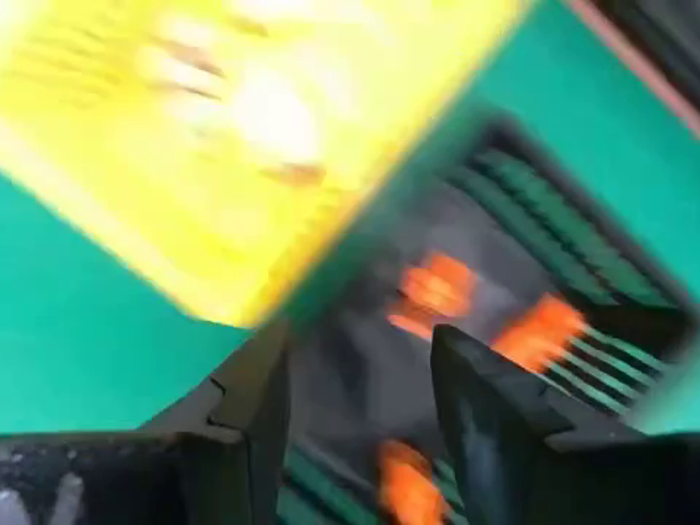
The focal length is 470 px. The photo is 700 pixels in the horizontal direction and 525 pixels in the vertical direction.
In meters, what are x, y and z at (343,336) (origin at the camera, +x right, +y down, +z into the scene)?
(-0.003, 0.031, 0.199)

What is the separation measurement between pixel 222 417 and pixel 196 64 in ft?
0.512

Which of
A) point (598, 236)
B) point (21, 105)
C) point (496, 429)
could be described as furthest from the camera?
point (598, 236)

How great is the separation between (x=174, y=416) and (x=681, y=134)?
0.771 ft

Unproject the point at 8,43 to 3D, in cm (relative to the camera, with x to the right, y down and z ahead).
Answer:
(-10.3, -6.6, 13.4)

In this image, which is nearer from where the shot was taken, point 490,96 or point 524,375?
point 524,375

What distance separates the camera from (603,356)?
190 mm

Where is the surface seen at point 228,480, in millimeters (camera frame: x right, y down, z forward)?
(-16, 28, 59)

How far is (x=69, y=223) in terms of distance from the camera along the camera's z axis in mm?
190

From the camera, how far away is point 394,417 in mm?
200

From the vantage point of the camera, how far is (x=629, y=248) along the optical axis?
0.177 metres

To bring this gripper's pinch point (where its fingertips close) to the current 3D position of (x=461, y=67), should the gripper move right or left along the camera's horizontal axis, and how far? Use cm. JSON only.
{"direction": "right", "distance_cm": 3.1}

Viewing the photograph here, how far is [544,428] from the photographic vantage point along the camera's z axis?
2.49 inches

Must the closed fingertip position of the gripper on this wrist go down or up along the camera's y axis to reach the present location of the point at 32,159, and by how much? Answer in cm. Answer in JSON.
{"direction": "up", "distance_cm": 4.9}

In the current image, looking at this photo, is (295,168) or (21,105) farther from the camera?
(295,168)

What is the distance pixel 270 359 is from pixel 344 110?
127 mm

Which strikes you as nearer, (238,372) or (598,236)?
(238,372)

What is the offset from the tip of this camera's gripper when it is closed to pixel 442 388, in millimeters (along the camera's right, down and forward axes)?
(16, 7, -12)

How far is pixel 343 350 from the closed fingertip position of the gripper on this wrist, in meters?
0.092

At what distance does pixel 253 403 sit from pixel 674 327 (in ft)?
0.550

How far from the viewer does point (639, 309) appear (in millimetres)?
185

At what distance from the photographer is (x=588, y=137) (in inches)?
8.10

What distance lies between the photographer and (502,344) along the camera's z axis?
0.202m

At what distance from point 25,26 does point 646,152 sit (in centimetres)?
23.8

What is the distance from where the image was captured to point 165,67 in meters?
0.177

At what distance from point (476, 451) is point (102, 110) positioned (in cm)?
16.9

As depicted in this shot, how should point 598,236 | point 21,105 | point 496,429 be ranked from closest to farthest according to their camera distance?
point 496,429 < point 21,105 < point 598,236
